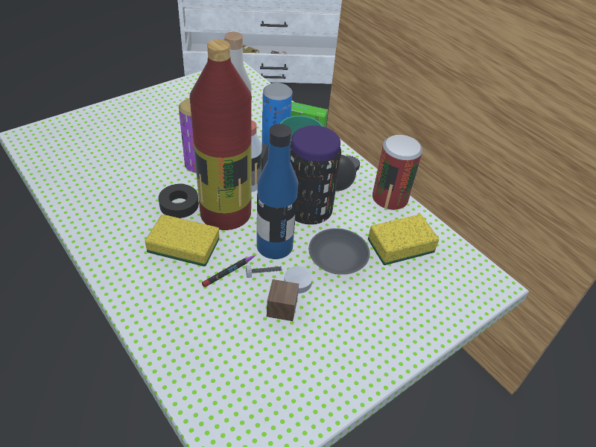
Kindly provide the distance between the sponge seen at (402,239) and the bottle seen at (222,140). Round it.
33 cm
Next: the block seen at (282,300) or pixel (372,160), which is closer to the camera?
the block seen at (282,300)
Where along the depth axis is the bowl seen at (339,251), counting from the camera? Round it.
90 cm
